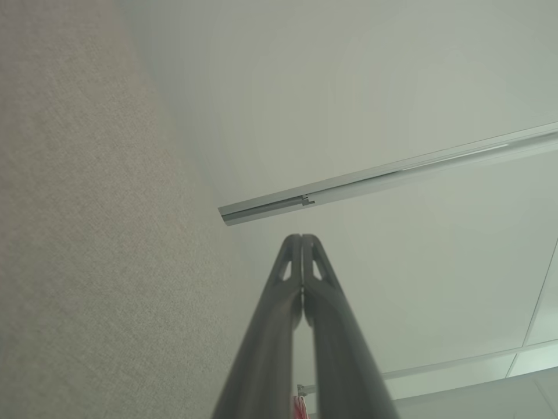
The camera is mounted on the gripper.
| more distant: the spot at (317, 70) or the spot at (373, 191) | spot at (373, 191) |
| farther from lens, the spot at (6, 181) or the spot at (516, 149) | spot at (516, 149) |
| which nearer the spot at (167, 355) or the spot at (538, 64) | spot at (167, 355) |
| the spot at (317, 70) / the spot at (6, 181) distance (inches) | 17.6 |
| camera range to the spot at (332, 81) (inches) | 19.2 |
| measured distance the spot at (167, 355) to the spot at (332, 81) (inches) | 18.2 |
